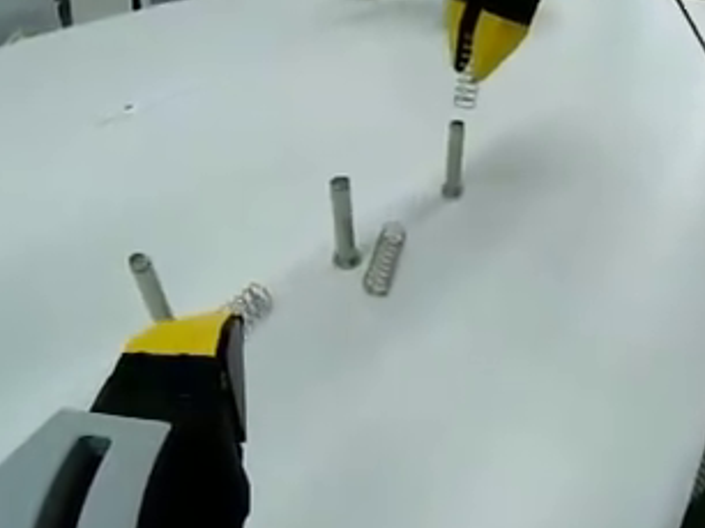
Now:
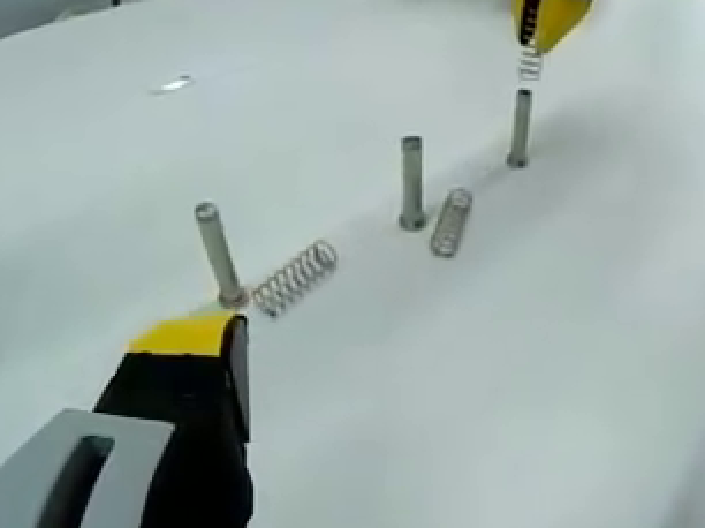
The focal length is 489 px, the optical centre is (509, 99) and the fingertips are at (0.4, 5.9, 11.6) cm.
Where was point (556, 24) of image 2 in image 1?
[492, 50]
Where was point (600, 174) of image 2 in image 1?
[541, 201]
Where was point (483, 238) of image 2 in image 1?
[418, 274]
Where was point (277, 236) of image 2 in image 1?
[217, 275]
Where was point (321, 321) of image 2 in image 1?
[259, 364]
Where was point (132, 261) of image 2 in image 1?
[80, 303]
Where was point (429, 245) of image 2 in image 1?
[363, 283]
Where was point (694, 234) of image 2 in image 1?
[635, 263]
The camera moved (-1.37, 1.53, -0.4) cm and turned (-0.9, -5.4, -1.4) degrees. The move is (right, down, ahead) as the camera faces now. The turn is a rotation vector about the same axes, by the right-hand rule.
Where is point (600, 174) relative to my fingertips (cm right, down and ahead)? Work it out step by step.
In image 1: (541, 201)
Lens distortion: small
Corrected for the turn = (541, 201) rotated by (0.9, 5.4, 1.4) degrees = (585, 195)
Parallax in y = 195 - 174 = 21 px
Pixels from centre = 195 - 99 = 96 px
Depth = (focal length · move down - pixels from centre · move ahead) / parallax = (489 · 1.53 - 96 · (-0.4)) / 21 = (748.17 - (-38.4)) / 21 = 786.57 / 21 = 37.5 cm
Right of the camera ≈ 7.1 cm
Down from the camera ≈ 5.8 cm
From the fingertips = (right, down, depth) - fingertips = (7.1, 5.8, 37.5) - (0.4, 5.9, 11.6) = (6.7, -0.1, 25.9) cm
If I closed now, would that point be between the fingertips? no
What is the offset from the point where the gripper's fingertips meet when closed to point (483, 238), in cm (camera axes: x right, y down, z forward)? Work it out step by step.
In image 1: (418, 274)
Lens distortion: too large to triangulate
Depth by eye ≈ 28.4 cm
Right of the camera ≈ -1.6 cm
Down from the camera ≈ 8.3 cm
From the fingertips = (right, down, depth) - fingertips = (-1.6, 8.3, 28.4) - (0.4, 5.9, 11.6) = (-2.0, 2.4, 16.8) cm
If I closed now, would that point be between the fingertips? no
